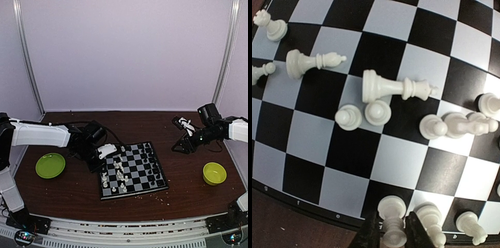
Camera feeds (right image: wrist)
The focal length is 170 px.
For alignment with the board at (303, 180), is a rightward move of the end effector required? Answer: No.
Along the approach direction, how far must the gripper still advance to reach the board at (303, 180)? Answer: 2.2cm from the fingertips.
